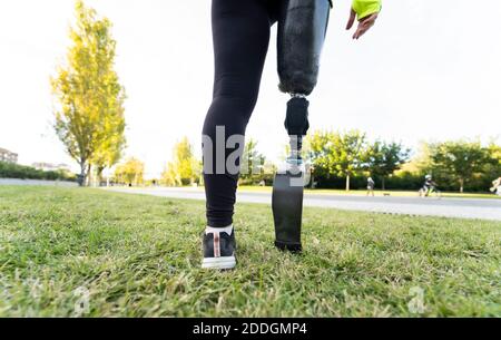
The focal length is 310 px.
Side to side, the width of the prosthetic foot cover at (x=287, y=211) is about 7.8 cm.
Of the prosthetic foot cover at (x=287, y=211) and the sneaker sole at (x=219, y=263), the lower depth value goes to the sneaker sole.
